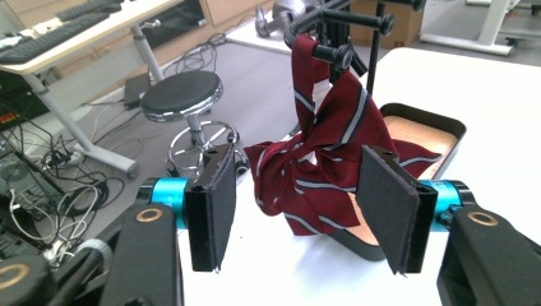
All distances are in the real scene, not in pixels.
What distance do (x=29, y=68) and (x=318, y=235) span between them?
1067mm

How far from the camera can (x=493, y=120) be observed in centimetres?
35.0

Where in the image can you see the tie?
[332, 158]

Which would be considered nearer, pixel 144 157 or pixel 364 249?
pixel 364 249

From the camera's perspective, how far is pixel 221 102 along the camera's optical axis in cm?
172.5

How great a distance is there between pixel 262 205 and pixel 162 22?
247.3cm

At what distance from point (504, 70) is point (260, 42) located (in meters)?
2.027

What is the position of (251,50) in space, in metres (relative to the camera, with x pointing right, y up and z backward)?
(-0.151, 0.833, -2.240)

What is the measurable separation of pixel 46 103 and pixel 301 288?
59.62 inches

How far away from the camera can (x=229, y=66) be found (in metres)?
2.078

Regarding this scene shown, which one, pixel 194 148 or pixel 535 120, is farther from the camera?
pixel 194 148

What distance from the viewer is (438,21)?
80.83 inches

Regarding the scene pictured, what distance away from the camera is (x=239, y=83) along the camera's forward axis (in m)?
1.867

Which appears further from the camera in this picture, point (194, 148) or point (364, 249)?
point (194, 148)

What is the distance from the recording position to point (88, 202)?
127.7 cm

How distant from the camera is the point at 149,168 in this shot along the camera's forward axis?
1392 mm

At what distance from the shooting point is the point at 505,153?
0.310m

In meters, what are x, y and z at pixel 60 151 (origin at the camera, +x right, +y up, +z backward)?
(-1.197, 0.011, -1.565)

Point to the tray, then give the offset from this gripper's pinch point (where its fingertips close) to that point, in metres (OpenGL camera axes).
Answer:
(440, 120), offset (0.196, 0.047, -0.219)

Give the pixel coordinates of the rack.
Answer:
(356, 19)
